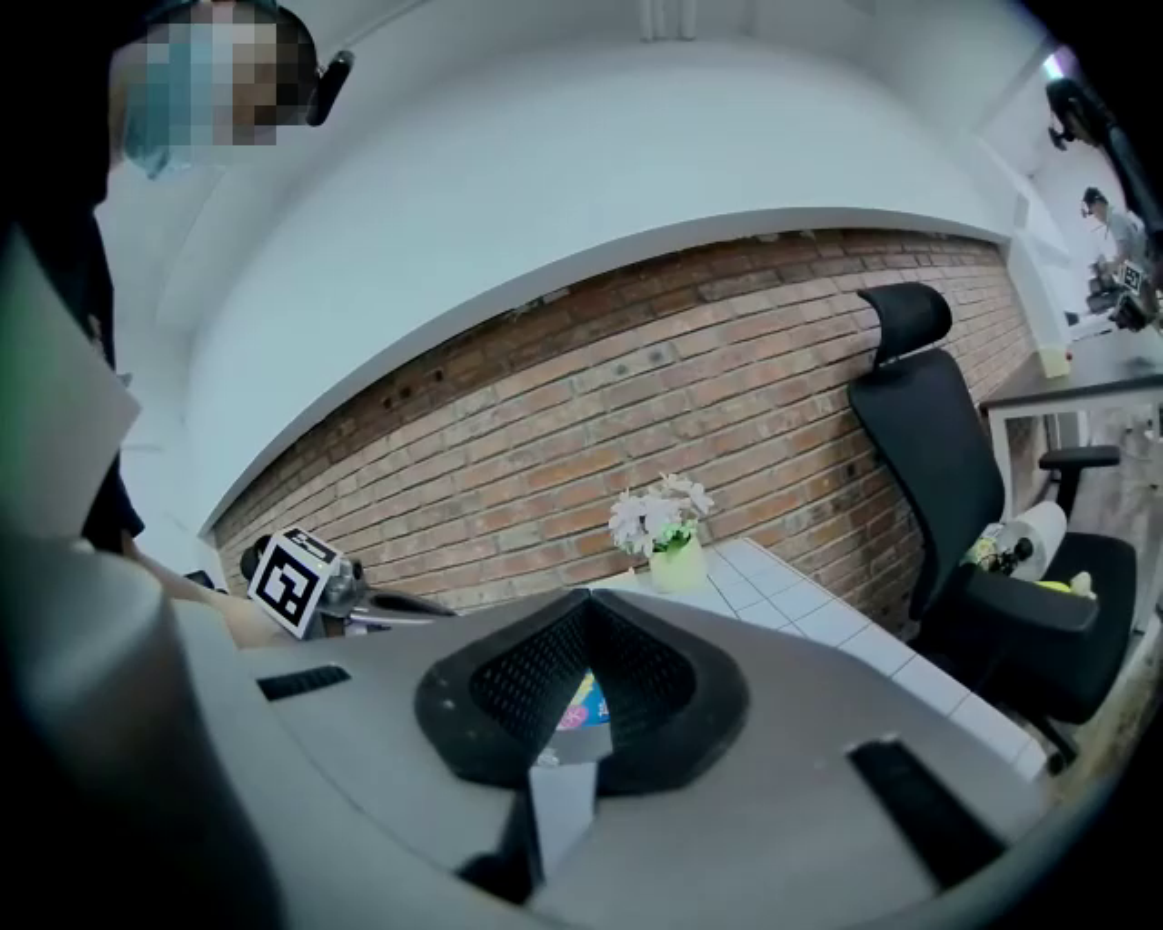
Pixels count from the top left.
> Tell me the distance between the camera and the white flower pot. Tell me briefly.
Looks like 17.8 inches.
